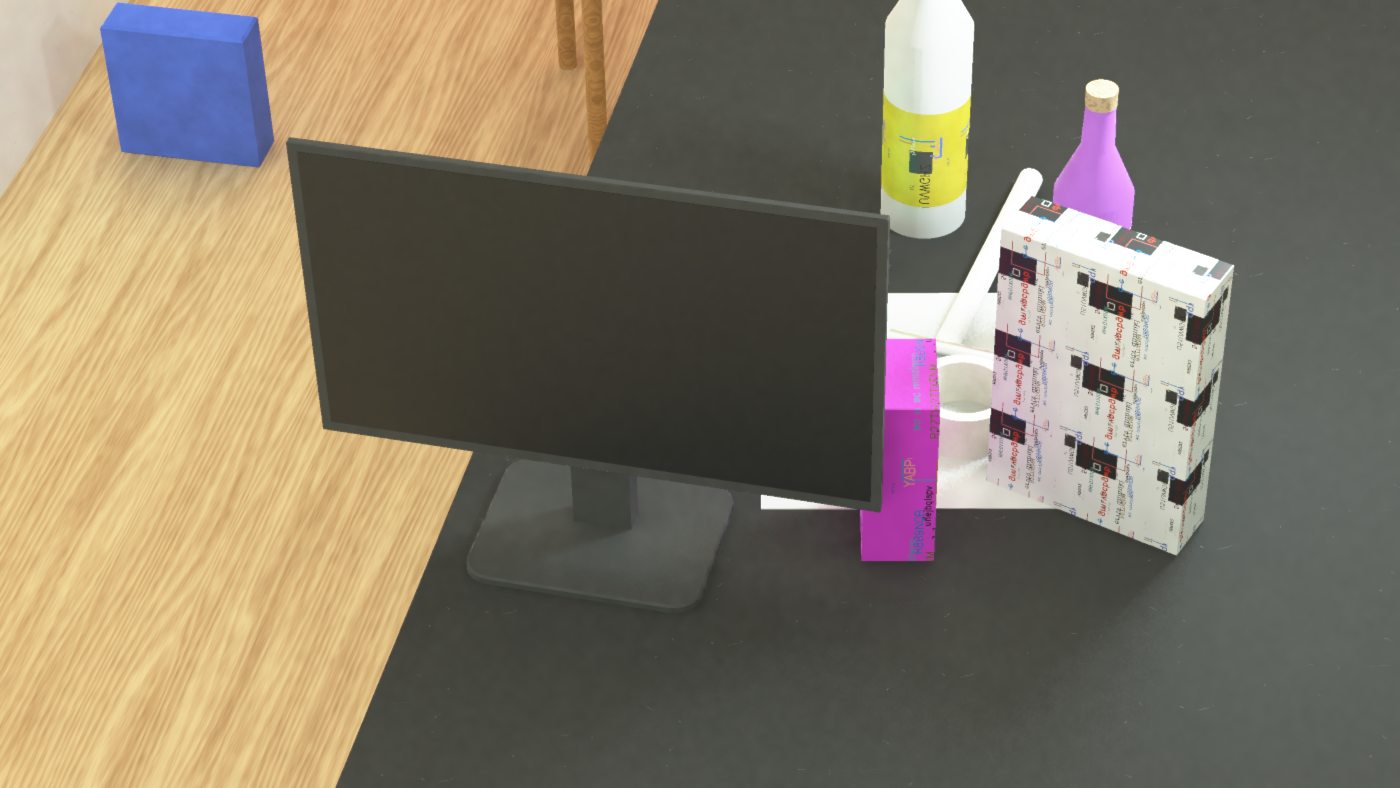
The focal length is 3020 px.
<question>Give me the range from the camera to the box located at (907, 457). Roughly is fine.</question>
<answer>9 feet</answer>
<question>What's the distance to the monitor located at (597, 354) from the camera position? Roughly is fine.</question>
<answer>9 feet</answer>
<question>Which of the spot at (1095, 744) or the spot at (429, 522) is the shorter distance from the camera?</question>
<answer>the spot at (1095, 744)</answer>
